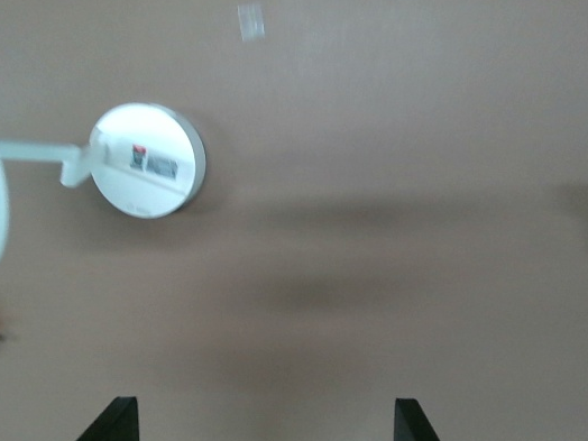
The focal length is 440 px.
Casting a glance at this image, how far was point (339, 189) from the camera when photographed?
18.94 inches

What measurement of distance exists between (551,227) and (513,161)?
8.6cm

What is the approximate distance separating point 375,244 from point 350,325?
0.348 feet

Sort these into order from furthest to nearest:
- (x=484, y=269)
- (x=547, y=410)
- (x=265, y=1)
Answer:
(x=547, y=410), (x=484, y=269), (x=265, y=1)

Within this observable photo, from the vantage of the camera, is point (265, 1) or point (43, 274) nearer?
point (265, 1)

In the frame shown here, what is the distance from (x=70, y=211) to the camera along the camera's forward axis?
20.50 inches

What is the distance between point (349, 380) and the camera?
1.754ft

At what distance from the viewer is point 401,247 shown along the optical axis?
0.489 metres

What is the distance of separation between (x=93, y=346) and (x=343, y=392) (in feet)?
1.088

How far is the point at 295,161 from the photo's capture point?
479 millimetres

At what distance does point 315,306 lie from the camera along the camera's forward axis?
51.6cm

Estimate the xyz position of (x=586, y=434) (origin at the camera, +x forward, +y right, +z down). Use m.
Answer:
(0.517, 0.361, 0.264)

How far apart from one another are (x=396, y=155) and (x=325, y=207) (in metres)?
0.094

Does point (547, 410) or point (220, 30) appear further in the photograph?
point (547, 410)

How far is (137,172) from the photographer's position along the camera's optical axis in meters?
0.470

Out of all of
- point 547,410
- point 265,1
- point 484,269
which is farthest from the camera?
point 547,410

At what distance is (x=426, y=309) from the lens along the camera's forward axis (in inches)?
19.78

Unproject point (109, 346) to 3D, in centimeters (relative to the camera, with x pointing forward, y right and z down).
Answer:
(55.9, -24.1, 16.5)

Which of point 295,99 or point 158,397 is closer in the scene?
point 295,99

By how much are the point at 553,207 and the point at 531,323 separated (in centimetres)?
13.7

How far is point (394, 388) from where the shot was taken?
53.0cm

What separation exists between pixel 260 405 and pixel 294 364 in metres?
0.079

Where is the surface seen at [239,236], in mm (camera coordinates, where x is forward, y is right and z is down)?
(506, -63, 19)
